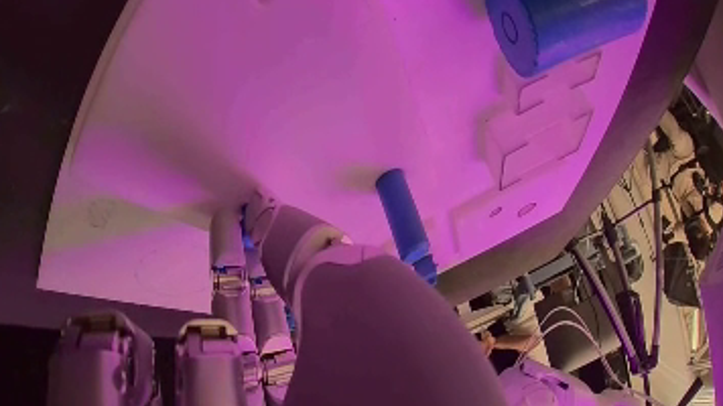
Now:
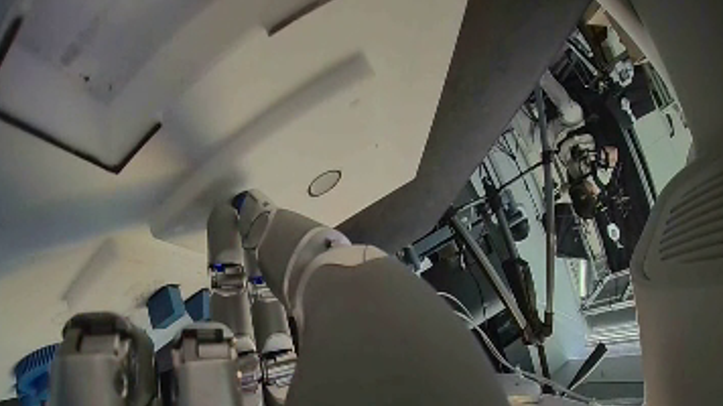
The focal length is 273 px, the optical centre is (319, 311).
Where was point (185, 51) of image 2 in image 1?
[537, 160]
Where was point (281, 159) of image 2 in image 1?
[519, 196]
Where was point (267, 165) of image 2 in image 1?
[514, 198]
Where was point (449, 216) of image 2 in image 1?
[571, 246]
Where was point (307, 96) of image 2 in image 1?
[541, 170]
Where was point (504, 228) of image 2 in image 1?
[620, 263]
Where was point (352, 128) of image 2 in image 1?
[548, 184]
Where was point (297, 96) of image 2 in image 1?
[538, 170]
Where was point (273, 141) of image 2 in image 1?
[522, 187]
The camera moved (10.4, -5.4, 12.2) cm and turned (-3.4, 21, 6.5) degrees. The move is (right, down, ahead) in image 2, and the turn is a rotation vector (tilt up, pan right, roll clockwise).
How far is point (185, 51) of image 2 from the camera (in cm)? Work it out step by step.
Match in image 1: (537, 160)
Lens distortion: too large to triangulate
Depth by eye ≈ 4.5 cm
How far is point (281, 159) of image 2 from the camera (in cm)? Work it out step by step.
Match in image 1: (519, 196)
Lens distortion: too large to triangulate
Depth by eye ≈ 11.8 cm
